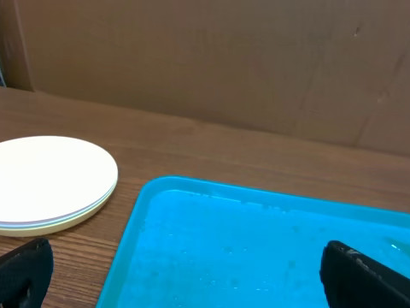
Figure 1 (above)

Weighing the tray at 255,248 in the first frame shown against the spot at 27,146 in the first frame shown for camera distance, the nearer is the tray at 255,248 in the first frame shown.
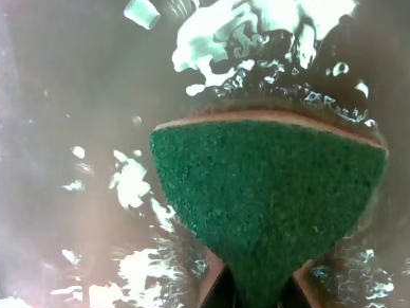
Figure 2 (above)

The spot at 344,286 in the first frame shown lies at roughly 85 mm from the camera.
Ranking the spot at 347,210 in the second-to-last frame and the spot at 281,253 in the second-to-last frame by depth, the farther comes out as the spot at 347,210 in the second-to-last frame.
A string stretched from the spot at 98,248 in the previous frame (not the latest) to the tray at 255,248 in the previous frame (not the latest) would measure 172 mm.
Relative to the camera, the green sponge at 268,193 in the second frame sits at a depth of 72 mm.
